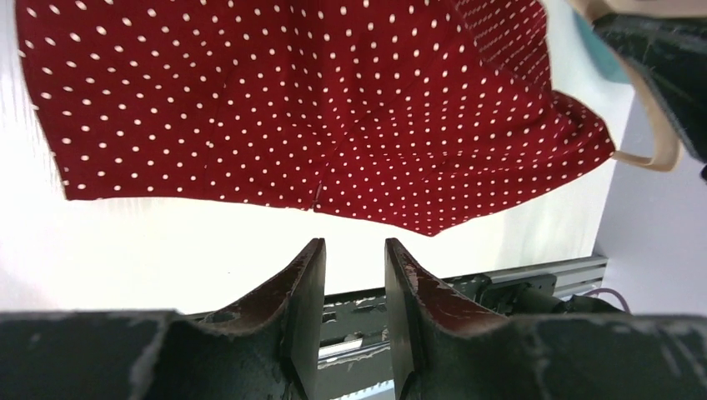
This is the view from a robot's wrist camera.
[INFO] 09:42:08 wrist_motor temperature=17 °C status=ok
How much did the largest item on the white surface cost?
Can't tell from the photo
Camera-wise, the skirt at pixel x=318, y=99 or point x=108, y=37, which is closer? Use a full sentence.
Of the skirt at pixel x=318, y=99 and point x=108, y=37, the shallower in depth is point x=108, y=37.
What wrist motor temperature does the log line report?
17 °C
closer one? point x=400, y=369 / point x=347, y=79
Use a full sentence.
Looking at point x=400, y=369 and point x=347, y=79, the camera sits closer to point x=400, y=369.
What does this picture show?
A dark red fabric item with white polka dots lies spread on a white surface, with black gripper fingers in the foreground.
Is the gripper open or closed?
The gripper is open, with a gap between its fingers.
